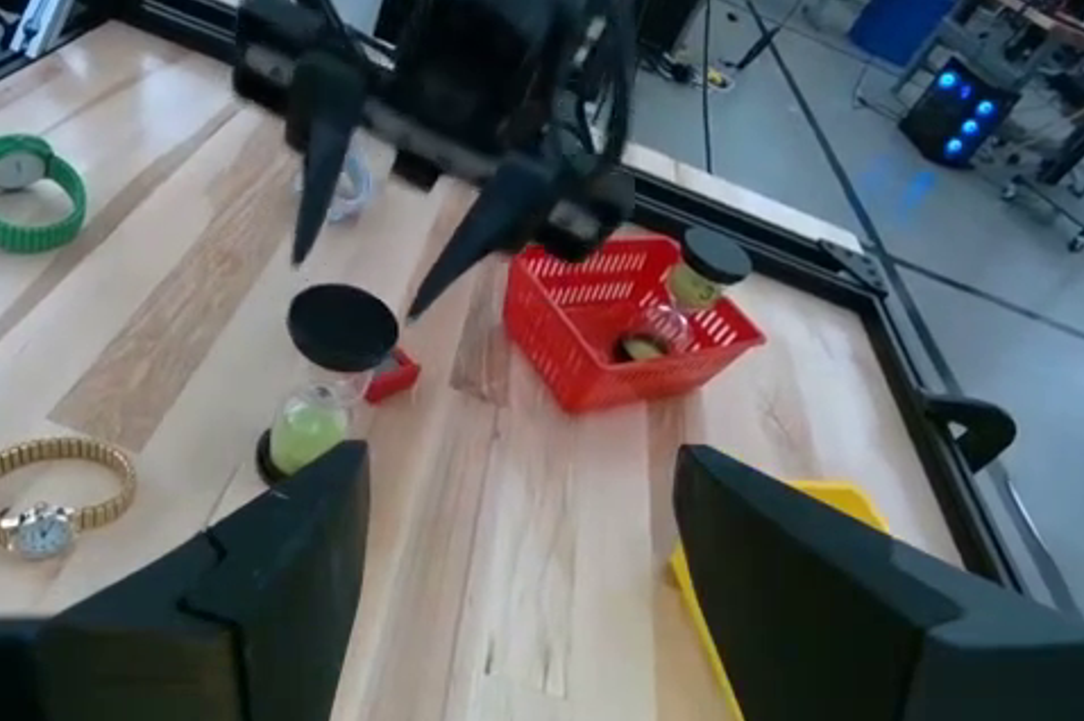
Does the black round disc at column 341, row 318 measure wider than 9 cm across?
No

